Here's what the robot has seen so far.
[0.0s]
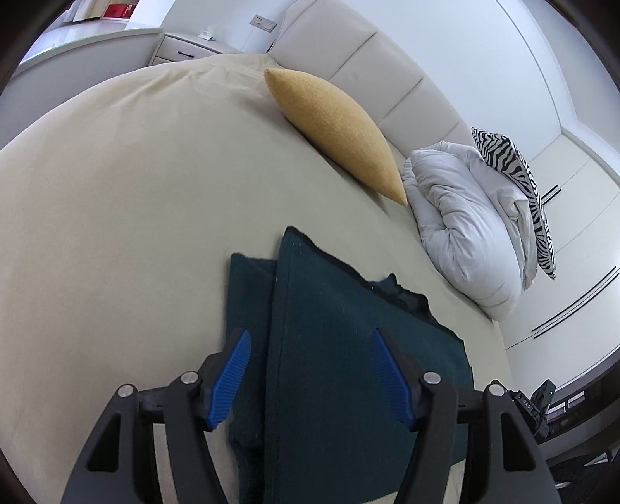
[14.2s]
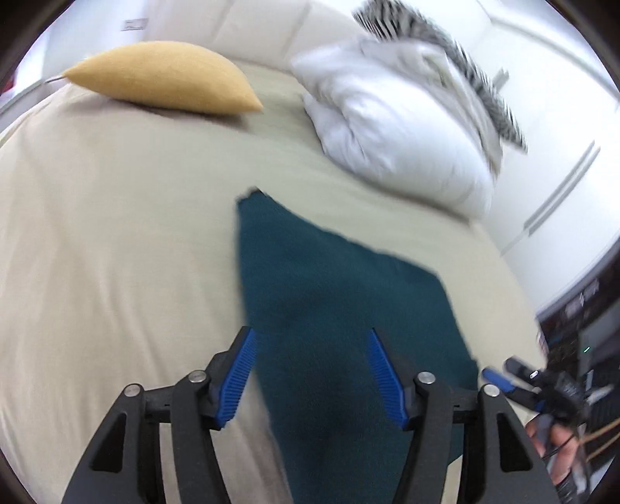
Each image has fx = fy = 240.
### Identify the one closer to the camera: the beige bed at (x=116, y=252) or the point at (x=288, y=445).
point at (x=288, y=445)

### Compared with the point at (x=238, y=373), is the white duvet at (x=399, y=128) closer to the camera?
No.

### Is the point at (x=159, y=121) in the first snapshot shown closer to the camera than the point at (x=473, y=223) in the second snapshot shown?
Yes.

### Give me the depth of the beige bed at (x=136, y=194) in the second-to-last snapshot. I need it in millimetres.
144

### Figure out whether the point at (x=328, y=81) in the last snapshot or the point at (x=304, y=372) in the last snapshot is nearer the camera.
point at (x=304, y=372) in the last snapshot

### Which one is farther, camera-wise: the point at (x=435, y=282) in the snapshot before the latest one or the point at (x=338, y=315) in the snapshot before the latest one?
point at (x=435, y=282) in the snapshot before the latest one

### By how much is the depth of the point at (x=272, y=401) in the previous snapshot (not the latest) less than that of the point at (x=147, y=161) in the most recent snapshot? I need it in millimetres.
68

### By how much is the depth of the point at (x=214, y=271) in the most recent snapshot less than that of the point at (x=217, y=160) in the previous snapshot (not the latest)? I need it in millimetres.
56

